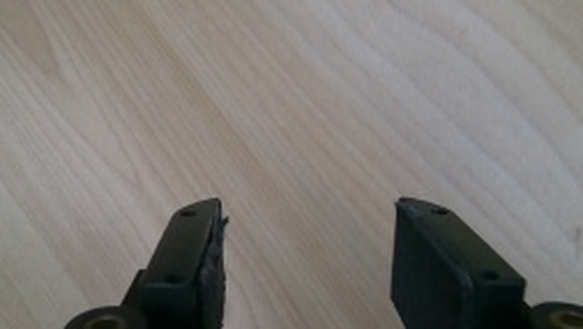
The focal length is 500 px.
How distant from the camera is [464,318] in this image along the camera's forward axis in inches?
2.84

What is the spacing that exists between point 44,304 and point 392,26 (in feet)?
0.50

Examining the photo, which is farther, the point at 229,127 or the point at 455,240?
the point at 229,127

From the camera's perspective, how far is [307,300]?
160mm

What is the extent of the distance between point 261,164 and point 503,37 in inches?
3.56

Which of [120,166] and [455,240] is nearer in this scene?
[455,240]

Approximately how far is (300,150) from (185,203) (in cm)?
4.3

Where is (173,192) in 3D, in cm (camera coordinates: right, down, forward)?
(-4.0, 1.0, 16.8)

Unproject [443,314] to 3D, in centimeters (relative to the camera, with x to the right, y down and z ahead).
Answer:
(2.4, 2.4, 7.9)

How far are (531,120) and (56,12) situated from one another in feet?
0.55

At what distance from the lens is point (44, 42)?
0.18 metres

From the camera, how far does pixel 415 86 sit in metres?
0.17

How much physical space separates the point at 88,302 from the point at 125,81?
0.255 feet

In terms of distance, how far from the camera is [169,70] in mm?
176

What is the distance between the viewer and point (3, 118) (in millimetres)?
176

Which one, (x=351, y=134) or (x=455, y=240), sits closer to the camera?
(x=455, y=240)

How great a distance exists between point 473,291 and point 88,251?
13.5 cm

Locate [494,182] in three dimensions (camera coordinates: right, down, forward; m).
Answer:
(0.065, 0.006, 0.164)

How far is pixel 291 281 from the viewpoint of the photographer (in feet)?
0.53

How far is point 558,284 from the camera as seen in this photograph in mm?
158

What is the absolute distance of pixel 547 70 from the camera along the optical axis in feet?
0.56
